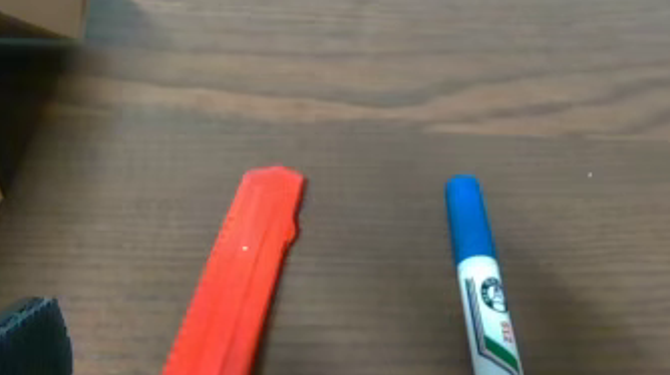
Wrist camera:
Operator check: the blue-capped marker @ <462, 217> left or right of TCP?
right
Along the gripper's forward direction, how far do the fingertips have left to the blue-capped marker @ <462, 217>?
13.5 centimetres
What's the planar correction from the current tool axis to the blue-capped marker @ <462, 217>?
right by 3.3 centimetres / down by 6.9 centimetres
